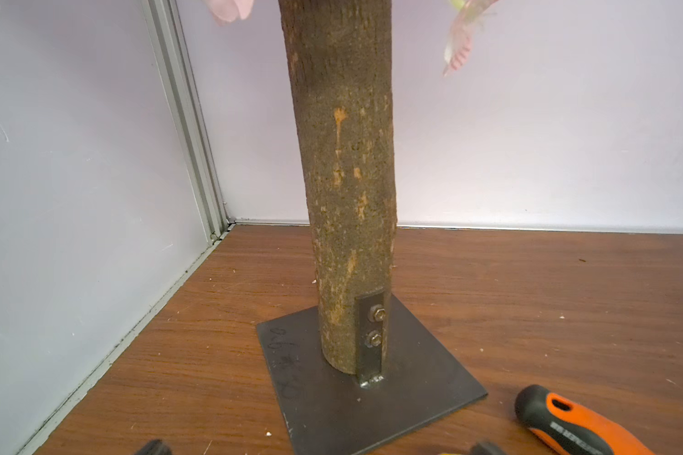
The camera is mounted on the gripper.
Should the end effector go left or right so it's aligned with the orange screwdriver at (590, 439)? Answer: Right.
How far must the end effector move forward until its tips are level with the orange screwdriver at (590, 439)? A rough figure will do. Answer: Around 2 inches.
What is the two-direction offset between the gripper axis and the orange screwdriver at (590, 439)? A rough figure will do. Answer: Right 6 inches; down 3 inches.
